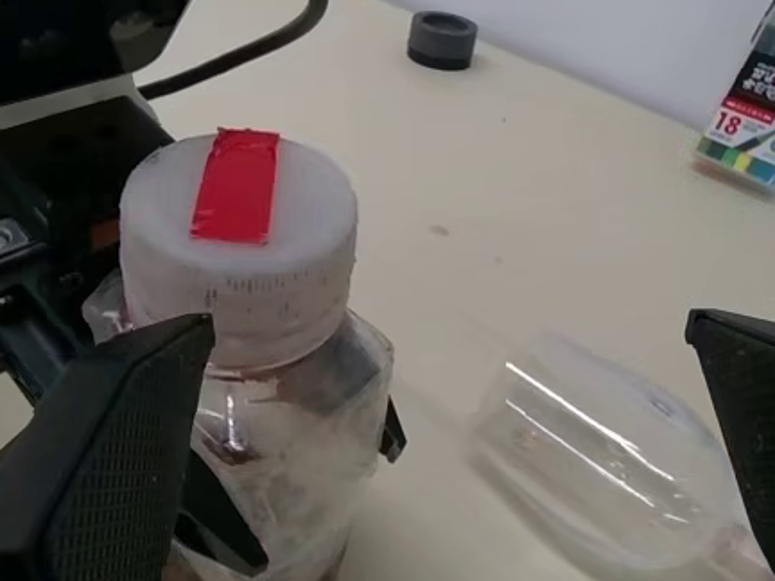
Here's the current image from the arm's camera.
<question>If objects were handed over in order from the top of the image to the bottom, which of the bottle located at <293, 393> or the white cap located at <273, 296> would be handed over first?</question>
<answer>The white cap.</answer>
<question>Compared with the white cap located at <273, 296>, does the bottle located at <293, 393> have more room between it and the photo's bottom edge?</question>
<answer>No.</answer>
